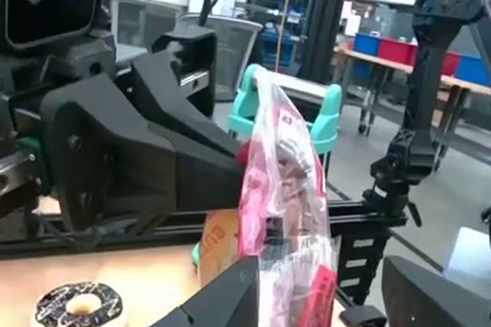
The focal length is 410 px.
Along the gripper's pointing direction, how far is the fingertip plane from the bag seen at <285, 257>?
1.2 cm
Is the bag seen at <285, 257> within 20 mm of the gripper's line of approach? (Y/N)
Y
